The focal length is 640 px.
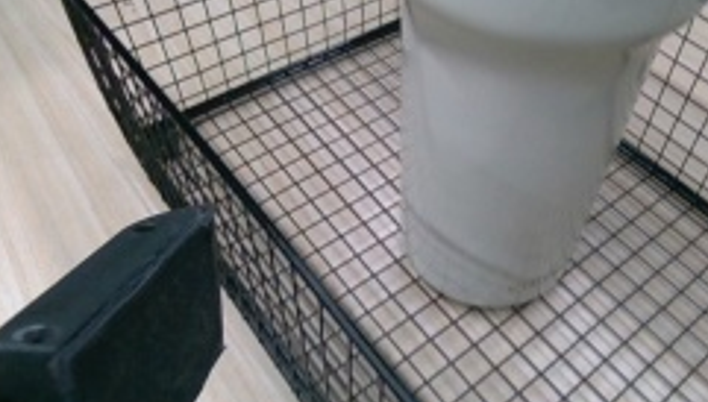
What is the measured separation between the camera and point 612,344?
25.6 cm

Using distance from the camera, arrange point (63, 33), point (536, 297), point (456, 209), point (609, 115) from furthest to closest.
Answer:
point (63, 33) → point (536, 297) → point (456, 209) → point (609, 115)

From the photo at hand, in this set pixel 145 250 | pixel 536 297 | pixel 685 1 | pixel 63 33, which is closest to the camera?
pixel 145 250

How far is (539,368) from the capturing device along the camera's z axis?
0.823ft

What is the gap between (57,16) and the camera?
42.0 centimetres

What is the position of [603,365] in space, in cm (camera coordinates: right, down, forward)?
(10.1, 6.7, 25.1)

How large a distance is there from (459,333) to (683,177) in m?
0.153

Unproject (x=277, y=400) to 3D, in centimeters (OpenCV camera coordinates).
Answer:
(-2.9, 7.7, 25.3)

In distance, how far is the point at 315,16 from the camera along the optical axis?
412mm

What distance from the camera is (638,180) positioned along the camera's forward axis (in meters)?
0.312

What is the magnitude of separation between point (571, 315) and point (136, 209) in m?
0.206

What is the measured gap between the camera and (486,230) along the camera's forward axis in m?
0.223

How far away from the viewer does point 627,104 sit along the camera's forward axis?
0.187 metres

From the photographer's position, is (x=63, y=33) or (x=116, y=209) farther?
(x=63, y=33)

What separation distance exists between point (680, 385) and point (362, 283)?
0.136 metres

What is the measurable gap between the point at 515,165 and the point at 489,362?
96mm

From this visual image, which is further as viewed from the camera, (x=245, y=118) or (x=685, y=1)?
(x=245, y=118)

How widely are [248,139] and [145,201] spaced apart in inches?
2.31

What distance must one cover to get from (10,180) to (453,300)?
0.225 m

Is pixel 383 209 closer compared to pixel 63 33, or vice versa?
pixel 383 209

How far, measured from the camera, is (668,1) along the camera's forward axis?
143 millimetres

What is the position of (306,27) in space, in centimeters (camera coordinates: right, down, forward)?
(-2.8, -10.9, 40.4)

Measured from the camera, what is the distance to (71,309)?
0.223 feet
